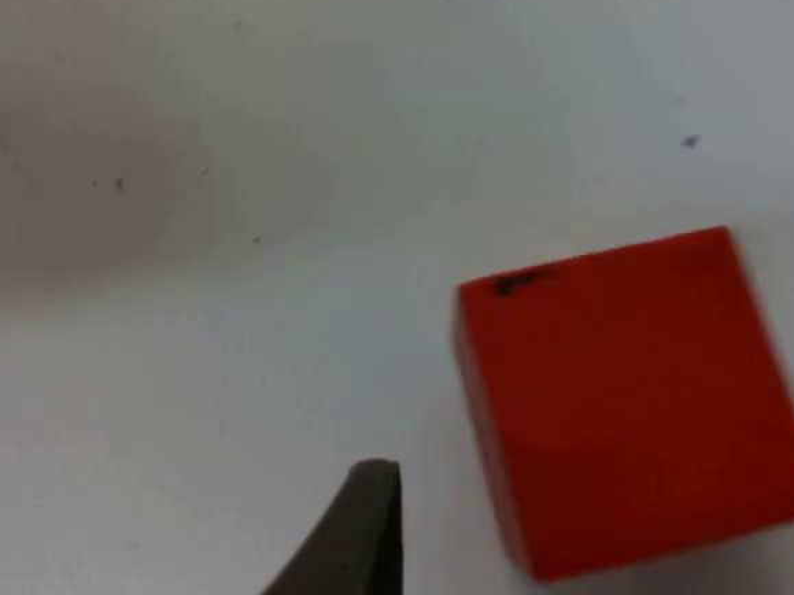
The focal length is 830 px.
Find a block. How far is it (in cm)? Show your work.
Position in the image: (639, 396)
Endpoints: (597, 252), (673, 553)
Size in pixels = √((673 - 597)² + (553 - 252)²) = 310 px
Physical size ≈ 4.8 cm
Depth = focal length · physical size / size in pixels = 830 · 4.8 / 310 = 12.9 cm
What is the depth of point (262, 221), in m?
0.188
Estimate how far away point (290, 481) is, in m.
0.176
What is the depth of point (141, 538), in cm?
17.2
